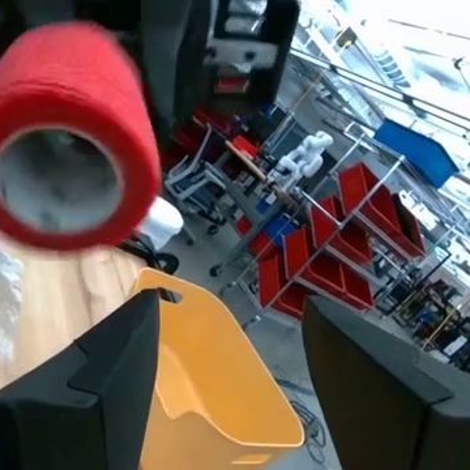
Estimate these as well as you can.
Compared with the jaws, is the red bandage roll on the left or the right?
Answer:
Left
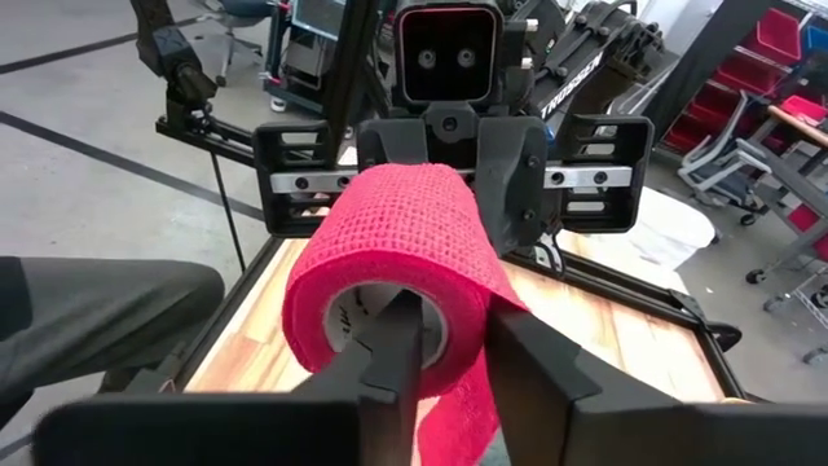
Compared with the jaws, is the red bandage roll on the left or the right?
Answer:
Left
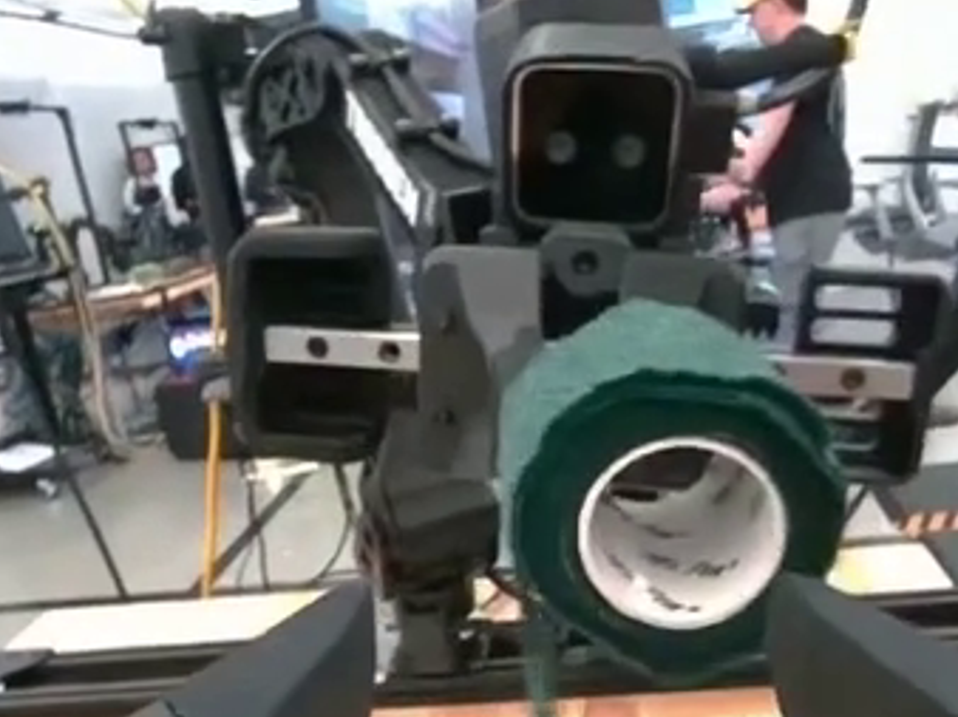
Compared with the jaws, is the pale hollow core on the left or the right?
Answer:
Right
